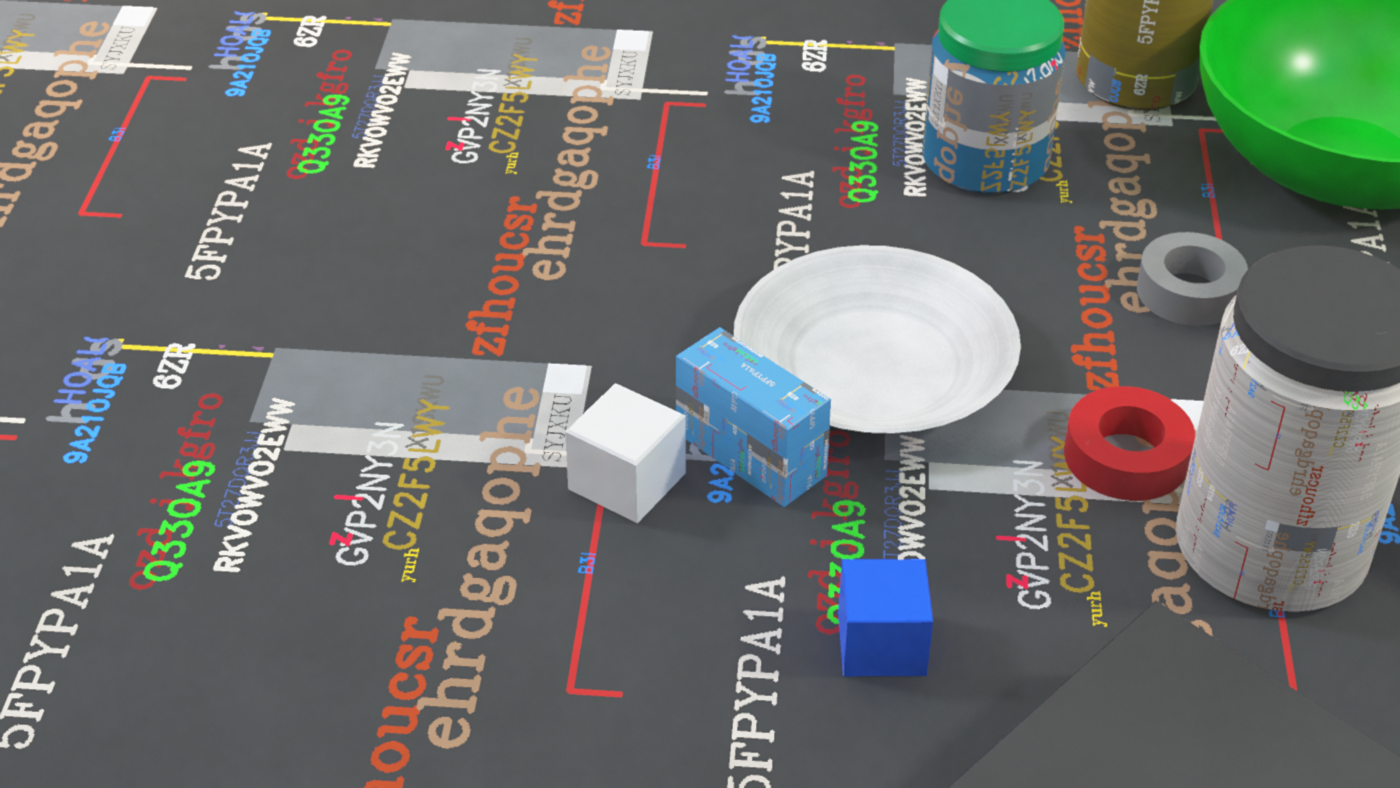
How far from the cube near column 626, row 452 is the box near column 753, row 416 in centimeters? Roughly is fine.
6 cm

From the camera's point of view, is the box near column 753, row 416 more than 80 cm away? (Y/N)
Y

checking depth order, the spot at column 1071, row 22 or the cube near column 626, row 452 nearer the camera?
The cube near column 626, row 452

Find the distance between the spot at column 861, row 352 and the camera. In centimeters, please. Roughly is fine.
106 cm

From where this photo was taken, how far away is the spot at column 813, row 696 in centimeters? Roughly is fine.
90 cm

